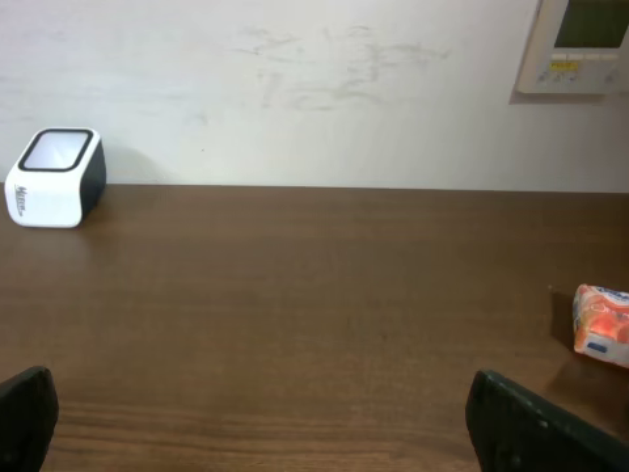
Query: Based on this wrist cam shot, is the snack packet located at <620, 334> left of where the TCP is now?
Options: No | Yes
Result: No
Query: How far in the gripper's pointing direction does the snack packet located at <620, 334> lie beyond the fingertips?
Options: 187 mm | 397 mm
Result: 187 mm
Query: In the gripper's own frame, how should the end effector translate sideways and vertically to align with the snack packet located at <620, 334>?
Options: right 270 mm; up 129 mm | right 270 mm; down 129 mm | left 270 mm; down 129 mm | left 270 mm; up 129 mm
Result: right 270 mm; down 129 mm
